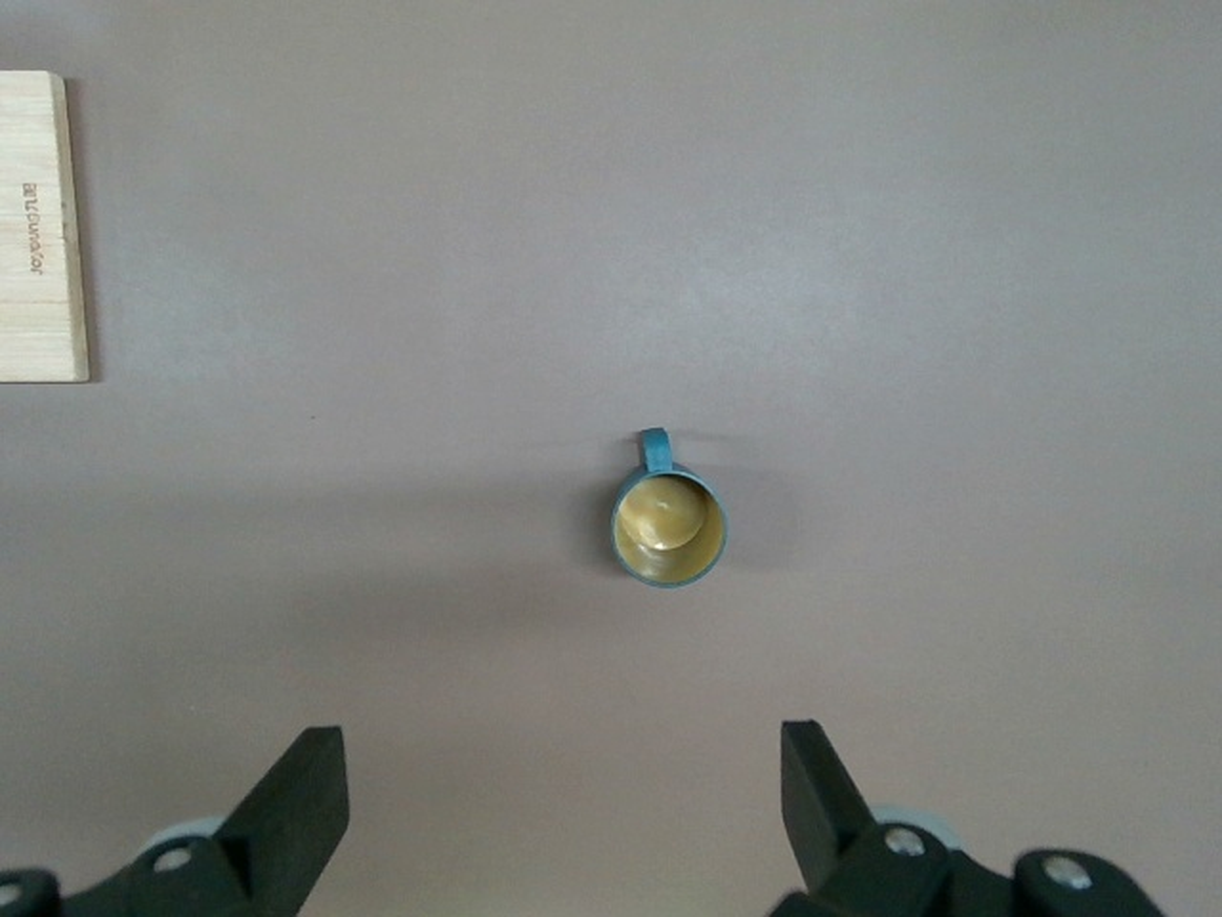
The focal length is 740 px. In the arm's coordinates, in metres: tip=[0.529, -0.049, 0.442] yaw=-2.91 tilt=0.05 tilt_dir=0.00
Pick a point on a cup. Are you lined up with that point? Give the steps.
Cup: at (669, 516)
Where the gripper would land: (621, 477)
Gap right in the picture ≈ 0.039 m
Gap up in the picture ≈ -0.032 m
Picture right, in the arm's axes = (cos(yaw), sin(yaw)) = (cos(-2.91), sin(-2.91)) = (-0.973, -0.230)
Picture up, in the arm's axes = (-sin(yaw), cos(yaw)) = (0.230, -0.973)
Move = gap right × picture right + gap up × picture up = 0.039 × (-0.973, -0.230) + (-0.032) × (0.230, -0.973) = (-0.045, 0.022) m
Goal = tip + move = (0.529, -0.049) + (-0.045, 0.022) = (0.484, -0.027) m
Distance to move = √((-0.045)² + 0.022²) = 0.050 m
Lined up (within 0.02 m)? 0.050 ≥ 0.02, so no
